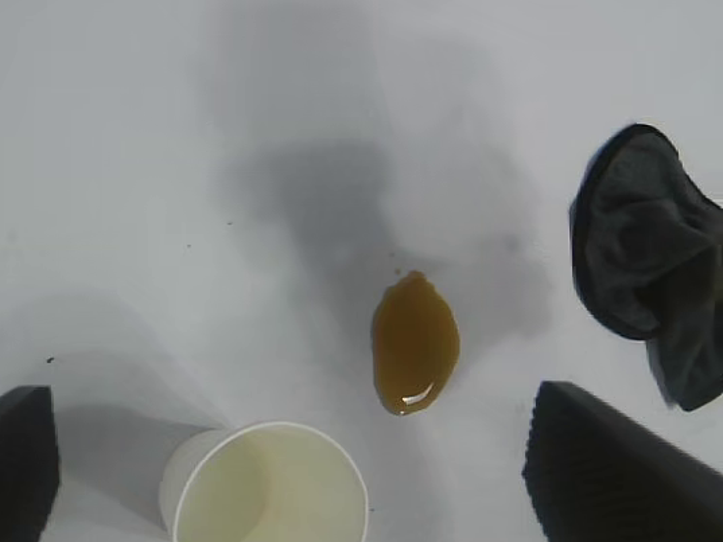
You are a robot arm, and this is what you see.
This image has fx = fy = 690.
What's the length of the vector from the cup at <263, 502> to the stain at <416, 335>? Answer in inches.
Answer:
4.5 inches
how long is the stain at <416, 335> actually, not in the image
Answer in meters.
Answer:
0.071 meters
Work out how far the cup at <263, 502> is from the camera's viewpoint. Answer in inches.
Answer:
12.6 inches
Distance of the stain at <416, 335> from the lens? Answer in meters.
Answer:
0.362 meters
